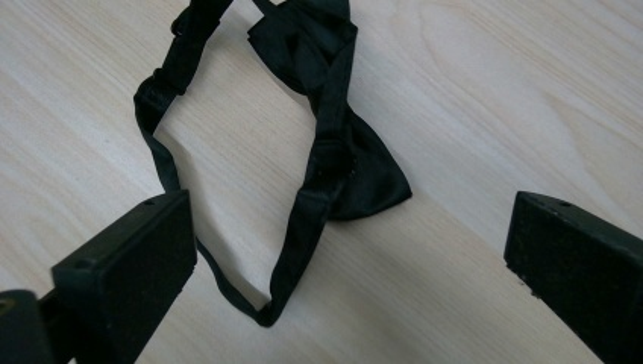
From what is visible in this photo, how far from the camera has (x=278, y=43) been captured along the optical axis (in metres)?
0.15

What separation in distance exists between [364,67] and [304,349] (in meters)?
0.13

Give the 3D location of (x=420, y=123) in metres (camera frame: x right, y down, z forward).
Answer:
(0.045, -0.026, 0.149)

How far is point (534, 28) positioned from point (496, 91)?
0.116 feet

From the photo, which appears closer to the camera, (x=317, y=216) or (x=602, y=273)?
(x=602, y=273)

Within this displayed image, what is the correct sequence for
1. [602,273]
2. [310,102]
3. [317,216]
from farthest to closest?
[310,102] → [317,216] → [602,273]

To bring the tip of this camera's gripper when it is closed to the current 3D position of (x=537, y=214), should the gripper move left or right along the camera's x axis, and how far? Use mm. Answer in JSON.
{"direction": "right", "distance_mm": 44}

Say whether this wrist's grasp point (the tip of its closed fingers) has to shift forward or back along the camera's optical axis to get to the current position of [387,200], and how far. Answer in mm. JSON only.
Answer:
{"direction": "forward", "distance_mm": 26}

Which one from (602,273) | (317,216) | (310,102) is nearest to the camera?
(602,273)

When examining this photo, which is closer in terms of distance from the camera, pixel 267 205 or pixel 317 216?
pixel 317 216

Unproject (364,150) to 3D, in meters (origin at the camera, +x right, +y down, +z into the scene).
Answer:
(0.019, -0.013, 0.140)

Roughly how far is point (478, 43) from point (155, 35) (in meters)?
0.15

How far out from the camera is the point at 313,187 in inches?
5.04

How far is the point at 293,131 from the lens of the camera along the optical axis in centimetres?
15.1

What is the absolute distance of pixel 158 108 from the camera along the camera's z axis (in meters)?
0.15

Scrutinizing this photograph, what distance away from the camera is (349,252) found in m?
0.14

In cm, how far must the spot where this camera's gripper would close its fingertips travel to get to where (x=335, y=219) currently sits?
2.8

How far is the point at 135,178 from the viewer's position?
6.02 inches

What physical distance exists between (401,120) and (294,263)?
0.257ft

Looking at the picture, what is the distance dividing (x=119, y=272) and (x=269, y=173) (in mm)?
93

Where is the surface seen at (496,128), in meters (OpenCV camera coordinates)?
(0.079, -0.024, 0.147)

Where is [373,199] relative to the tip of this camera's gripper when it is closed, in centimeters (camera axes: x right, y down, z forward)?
(1.3, 0.1, 2.5)

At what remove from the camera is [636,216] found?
5.53 inches

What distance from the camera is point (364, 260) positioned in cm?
14.5

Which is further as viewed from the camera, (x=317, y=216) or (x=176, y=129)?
(x=176, y=129)

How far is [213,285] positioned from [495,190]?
132mm

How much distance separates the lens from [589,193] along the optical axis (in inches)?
5.61
